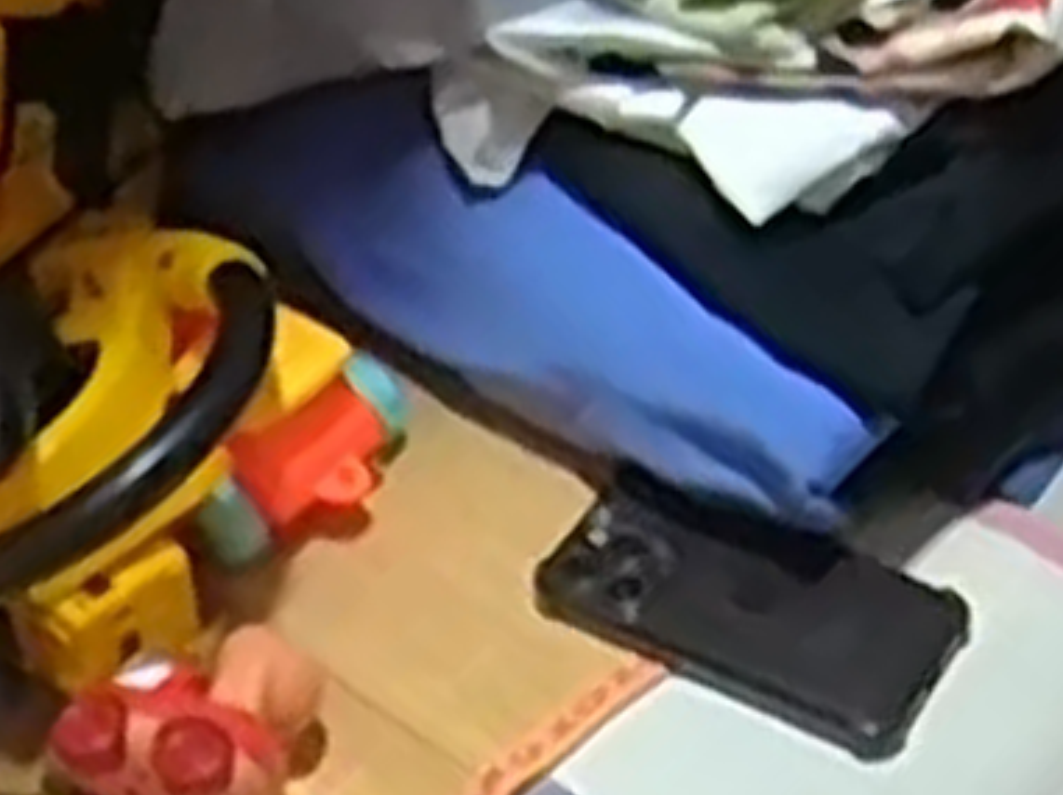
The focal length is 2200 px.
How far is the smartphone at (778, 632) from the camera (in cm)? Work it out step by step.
Edges: (575, 524), (936, 688)
Actual span across the view ≈ 14.0 cm
Apparent span = √((936 − 575)² + (688 − 524)²) = 397 px
Depth = focal length × actual span ÷ apparent span = 2200 × 14.0 ÷ 397 = 77.6 cm
